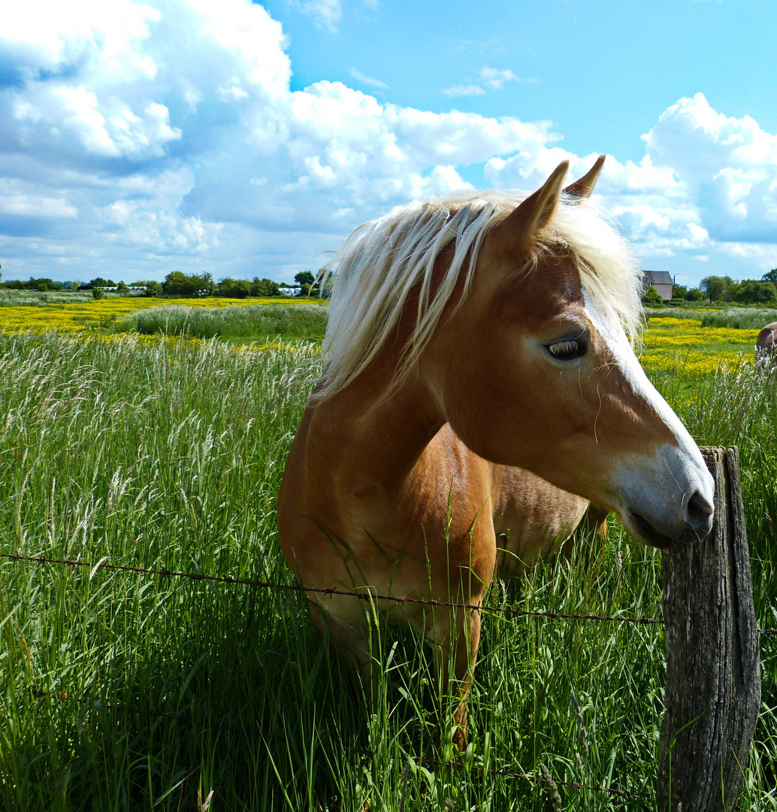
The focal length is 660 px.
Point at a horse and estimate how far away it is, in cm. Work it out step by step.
Pixel: (476, 416)
Edges: (363, 671), (603, 156)
Size in pixels = √((603 − 363)² + (671 − 156)²) = 568 px
Actual size ≈ 110.0 cm
Depth = focal length × actual size ÷ size in pixels = 660 × 110.0 ÷ 568 = 127.8 cm
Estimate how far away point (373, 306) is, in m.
1.27
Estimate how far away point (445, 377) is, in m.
1.22
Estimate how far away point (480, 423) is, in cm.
119.1
